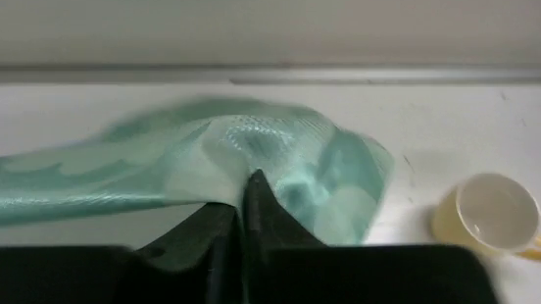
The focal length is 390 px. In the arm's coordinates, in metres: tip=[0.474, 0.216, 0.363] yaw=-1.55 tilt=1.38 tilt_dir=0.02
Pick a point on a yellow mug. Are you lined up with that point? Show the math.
Yellow mug: pixel (490, 215)
Where the gripper would land if it went straight down: (264, 287)
Gap right in the picture ≈ 0.237 m
Gap up in the picture ≈ 0.057 m
Picture right, in the arm's axes = (cos(yaw), sin(yaw)) = (cos(-1.55), sin(-1.55)) = (0.021, -1.000)
Picture up, in the arm's axes = (-sin(yaw), cos(yaw)) = (1.000, 0.021)
Move = gap right * picture right + gap up * picture up = 0.237 * (0.021, -1.000) + 0.057 * (1.000, 0.021) = (0.062, -0.236) m
New position = tip + move = (0.474, 0.216) + (0.062, -0.236) = (0.536, -0.020) m
Length of the move = sqrt(0.062^2 + (-0.236)^2) = 0.244 m
Lined up (within 0.02 m)? 0.244 >= 0.02, so no
